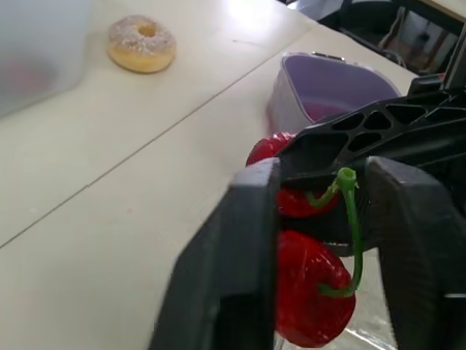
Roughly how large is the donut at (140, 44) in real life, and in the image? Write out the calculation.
Real size ≈ 7.3 cm
Edges: (107, 44), (175, 44)
Size in the image = 175 − 107 = 68 px
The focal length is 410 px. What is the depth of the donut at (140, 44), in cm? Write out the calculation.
Distance from the camera = focal length × real size / size in the image = 410 × 7.3 / 68 = 44.0 cm
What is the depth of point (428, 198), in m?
0.073
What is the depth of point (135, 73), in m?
0.453
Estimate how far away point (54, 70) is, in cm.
36.9
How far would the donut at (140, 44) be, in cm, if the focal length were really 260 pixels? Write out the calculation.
Distance from the camera = focal length × real size / size in the image = 260 × 7.3 / 68 = 27.9 cm
